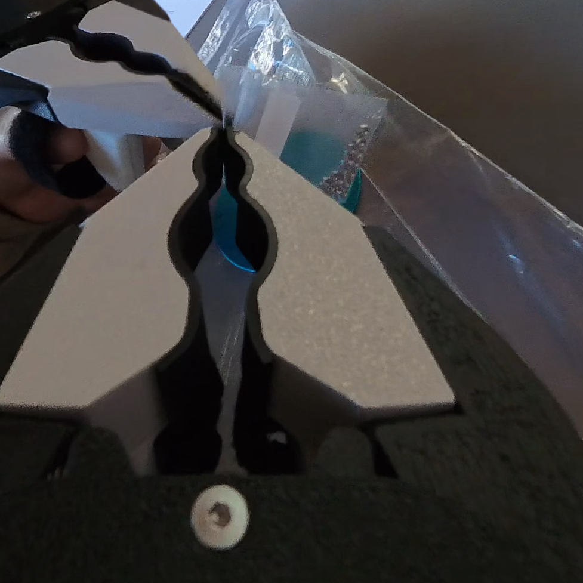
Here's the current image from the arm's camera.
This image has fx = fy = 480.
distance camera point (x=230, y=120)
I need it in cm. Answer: 13.6 centimeters.
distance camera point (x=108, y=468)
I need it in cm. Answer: 6.0 centimeters.
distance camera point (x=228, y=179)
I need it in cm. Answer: 12.3 centimeters.
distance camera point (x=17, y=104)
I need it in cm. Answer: 15.6 centimeters.
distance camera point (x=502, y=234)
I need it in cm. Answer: 18.1 centimeters.
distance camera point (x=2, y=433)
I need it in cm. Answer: 6.2 centimeters.
